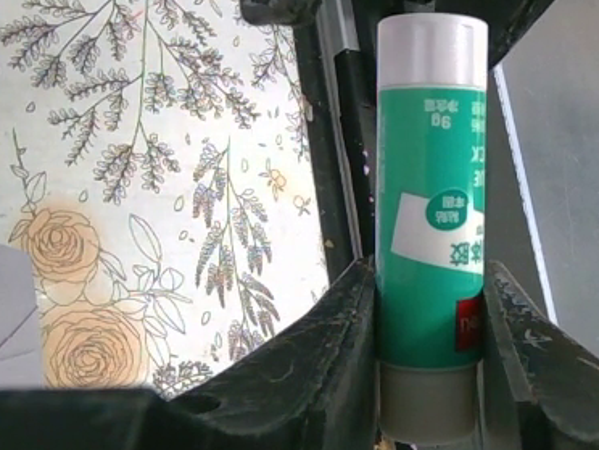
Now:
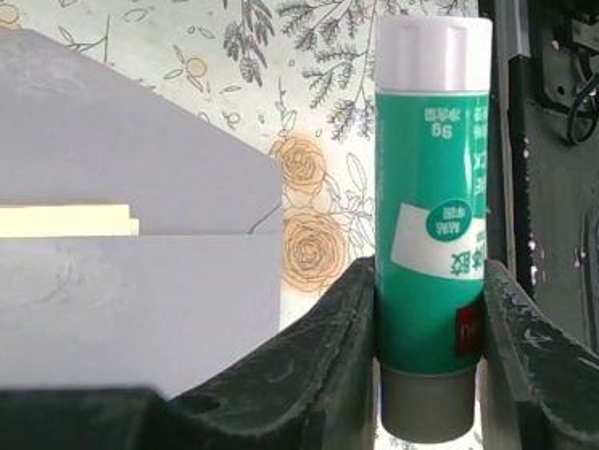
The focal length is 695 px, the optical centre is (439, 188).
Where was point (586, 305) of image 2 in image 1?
hidden
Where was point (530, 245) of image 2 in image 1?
hidden
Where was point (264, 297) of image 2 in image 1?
hidden
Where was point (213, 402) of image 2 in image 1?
on the gripper
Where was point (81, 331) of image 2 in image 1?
out of view
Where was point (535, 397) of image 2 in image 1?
on the gripper
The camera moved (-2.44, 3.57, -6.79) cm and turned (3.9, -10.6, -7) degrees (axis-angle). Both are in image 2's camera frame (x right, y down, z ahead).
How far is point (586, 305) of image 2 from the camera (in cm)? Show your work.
In image 1: hidden, so can't triangulate
Depth ≈ 42.3 cm
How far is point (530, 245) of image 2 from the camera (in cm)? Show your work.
In image 1: hidden, so can't triangulate
Depth ≈ 40.9 cm
